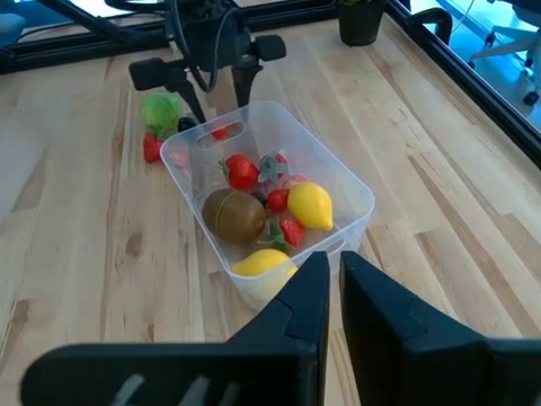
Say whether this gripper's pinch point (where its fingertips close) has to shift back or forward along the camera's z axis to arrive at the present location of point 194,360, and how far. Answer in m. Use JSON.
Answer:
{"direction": "back", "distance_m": 0.072}

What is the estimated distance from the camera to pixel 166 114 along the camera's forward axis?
510mm

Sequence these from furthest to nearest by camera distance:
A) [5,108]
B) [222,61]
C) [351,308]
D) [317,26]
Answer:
1. [317,26]
2. [5,108]
3. [222,61]
4. [351,308]

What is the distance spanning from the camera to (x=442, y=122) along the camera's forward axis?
48.3 cm

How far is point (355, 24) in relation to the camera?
0.61m

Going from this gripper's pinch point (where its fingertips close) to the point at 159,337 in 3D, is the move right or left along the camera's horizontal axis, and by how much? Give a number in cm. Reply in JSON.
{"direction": "left", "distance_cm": 11.9}

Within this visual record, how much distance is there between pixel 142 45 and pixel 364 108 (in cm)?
43.5

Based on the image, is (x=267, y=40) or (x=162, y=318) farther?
(x=267, y=40)

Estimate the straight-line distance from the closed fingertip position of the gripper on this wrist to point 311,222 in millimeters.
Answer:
225

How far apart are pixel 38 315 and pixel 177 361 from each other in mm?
402

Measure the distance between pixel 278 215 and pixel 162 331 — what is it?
15.3cm

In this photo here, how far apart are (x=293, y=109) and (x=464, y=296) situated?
33.7cm

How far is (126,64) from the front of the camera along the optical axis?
66.8cm

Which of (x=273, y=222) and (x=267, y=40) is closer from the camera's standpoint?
(x=273, y=222)

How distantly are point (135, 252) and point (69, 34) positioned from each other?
55.5 centimetres

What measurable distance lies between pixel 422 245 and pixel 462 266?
4.3 centimetres

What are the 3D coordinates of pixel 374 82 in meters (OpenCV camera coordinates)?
(0.163, -0.187, 0.558)

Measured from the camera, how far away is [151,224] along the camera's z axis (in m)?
0.42

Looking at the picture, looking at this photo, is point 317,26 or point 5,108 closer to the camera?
point 5,108

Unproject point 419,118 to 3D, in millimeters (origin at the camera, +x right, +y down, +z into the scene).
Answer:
(207, -116, 492)

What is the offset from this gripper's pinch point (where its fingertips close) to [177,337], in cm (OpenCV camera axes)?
(-10.3, 10.2, 22.9)

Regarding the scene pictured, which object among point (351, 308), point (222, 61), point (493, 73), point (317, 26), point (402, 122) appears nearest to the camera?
point (351, 308)

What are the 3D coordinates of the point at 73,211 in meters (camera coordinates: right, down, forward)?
(-0.230, 0.010, 0.451)

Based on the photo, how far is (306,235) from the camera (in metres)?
0.36

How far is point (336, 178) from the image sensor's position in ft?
1.17

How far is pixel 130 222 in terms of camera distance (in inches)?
16.90

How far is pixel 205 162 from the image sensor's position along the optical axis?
428 mm
